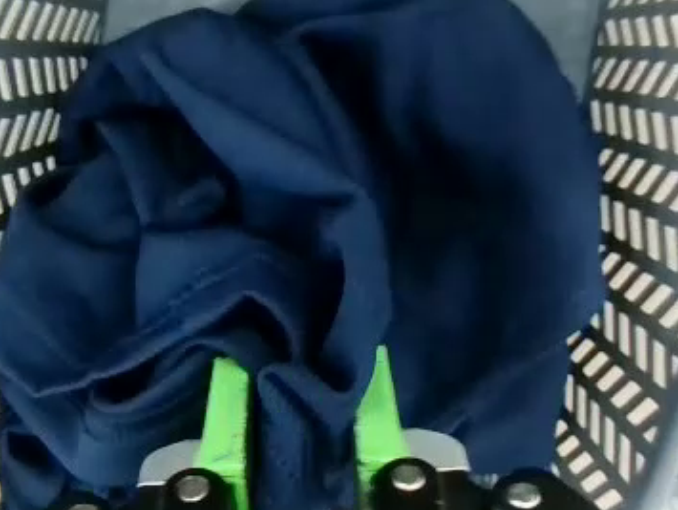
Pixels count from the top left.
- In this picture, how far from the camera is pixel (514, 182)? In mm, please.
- 194mm
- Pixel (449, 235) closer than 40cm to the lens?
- yep
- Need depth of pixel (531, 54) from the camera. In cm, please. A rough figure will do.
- 20cm
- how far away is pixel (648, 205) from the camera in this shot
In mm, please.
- 223mm
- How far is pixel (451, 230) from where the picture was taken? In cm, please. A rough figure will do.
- 20cm
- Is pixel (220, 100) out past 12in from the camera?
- nope
